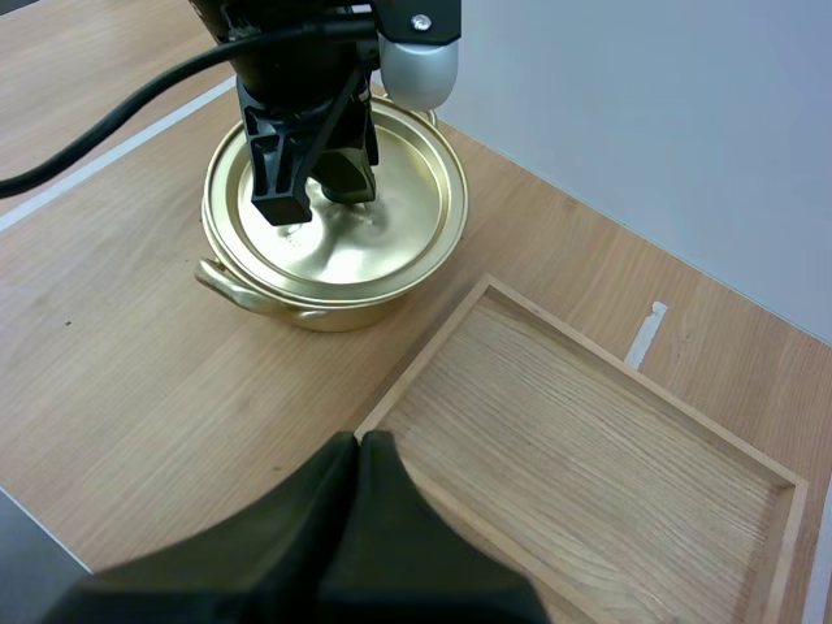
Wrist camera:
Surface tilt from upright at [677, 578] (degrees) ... 90 degrees
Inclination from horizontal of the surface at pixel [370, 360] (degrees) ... 0 degrees
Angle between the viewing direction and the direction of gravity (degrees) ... 31 degrees
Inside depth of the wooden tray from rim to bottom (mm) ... 17 mm
